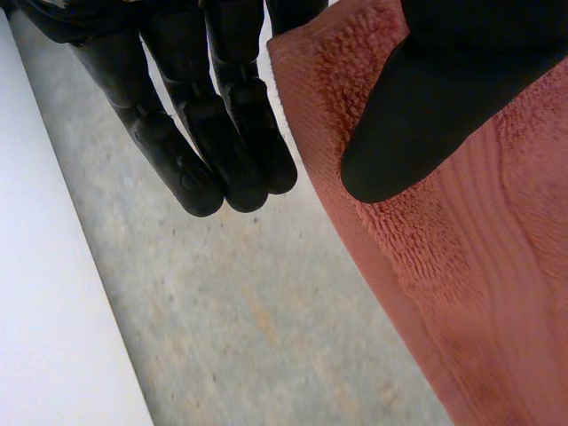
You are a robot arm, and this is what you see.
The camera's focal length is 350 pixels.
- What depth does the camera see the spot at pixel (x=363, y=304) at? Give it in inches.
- It's roughly 20.2 inches from the lens.
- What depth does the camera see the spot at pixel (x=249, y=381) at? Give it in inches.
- It's roughly 20.5 inches from the lens.
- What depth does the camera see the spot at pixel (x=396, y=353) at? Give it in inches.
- It's roughly 19.0 inches from the lens.
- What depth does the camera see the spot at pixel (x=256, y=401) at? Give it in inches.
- It's roughly 20.0 inches from the lens.
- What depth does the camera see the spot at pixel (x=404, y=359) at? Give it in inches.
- It's roughly 18.8 inches from the lens.
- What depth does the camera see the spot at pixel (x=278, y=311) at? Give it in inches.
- It's roughly 21.3 inches from the lens.
